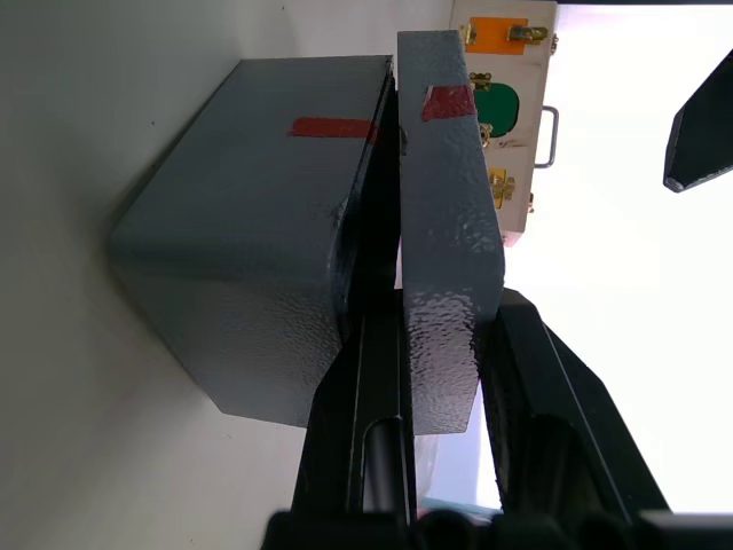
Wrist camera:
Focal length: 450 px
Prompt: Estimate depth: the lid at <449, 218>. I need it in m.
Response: 0.07 meters

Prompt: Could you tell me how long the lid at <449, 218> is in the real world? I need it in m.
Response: 0.10 meters

